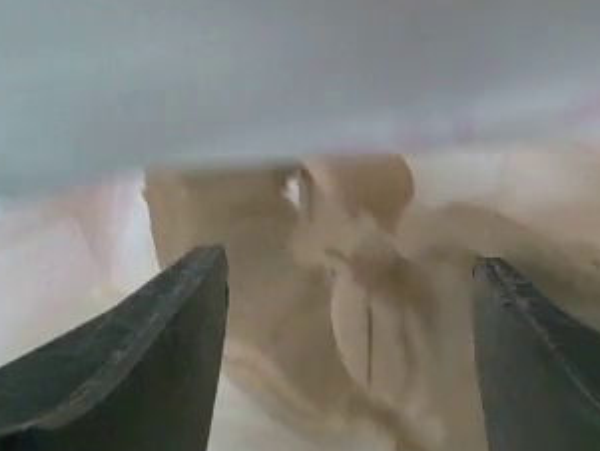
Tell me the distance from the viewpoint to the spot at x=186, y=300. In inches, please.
4.7 inches
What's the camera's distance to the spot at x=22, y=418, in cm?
7.6 centimetres
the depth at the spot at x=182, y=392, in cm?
12.0 centimetres
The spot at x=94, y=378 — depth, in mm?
89 millimetres
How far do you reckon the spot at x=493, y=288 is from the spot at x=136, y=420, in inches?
2.4 inches
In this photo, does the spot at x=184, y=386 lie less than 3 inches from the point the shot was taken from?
no
